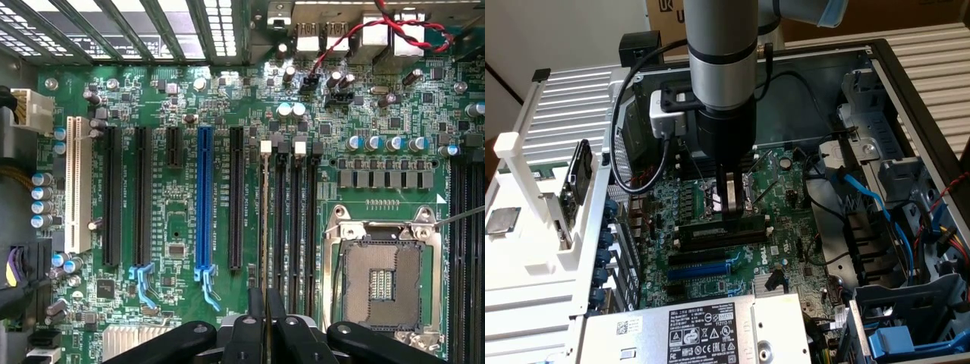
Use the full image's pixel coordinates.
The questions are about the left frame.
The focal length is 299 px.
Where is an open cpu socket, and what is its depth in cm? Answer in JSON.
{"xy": [383, 277], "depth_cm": 19.4}
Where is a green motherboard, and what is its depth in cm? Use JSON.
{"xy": [175, 106], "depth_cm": 19.9}
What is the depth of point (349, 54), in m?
0.189
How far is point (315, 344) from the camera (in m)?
0.096
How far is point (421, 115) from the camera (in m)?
0.195
